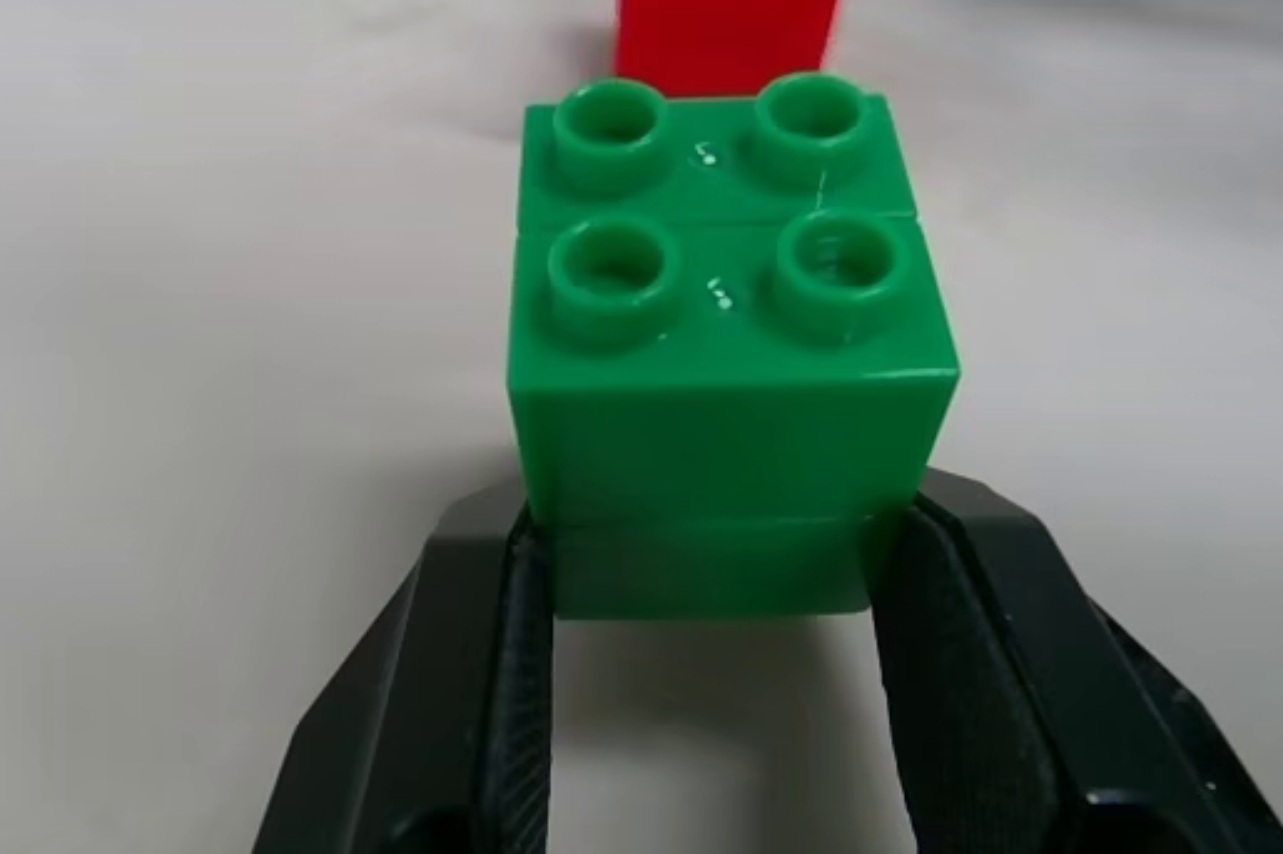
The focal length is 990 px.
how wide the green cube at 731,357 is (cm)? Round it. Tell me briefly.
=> The green cube at 731,357 is roughly 3 cm across.
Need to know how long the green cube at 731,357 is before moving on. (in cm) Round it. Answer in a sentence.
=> Lengthwise, the green cube at 731,357 comes in at around 5 cm.
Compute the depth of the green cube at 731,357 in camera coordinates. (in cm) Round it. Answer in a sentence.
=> The distance between the camera and the green cube at 731,357 comes out to 8 cm.
